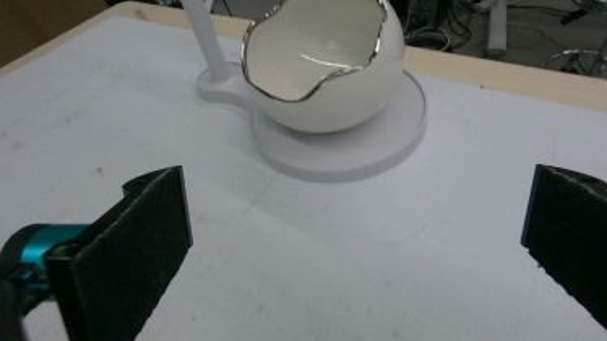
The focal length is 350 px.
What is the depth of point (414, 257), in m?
0.241
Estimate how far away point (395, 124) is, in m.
0.309
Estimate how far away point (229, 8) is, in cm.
227.0
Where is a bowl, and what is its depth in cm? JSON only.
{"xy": [323, 47], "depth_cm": 33.8}
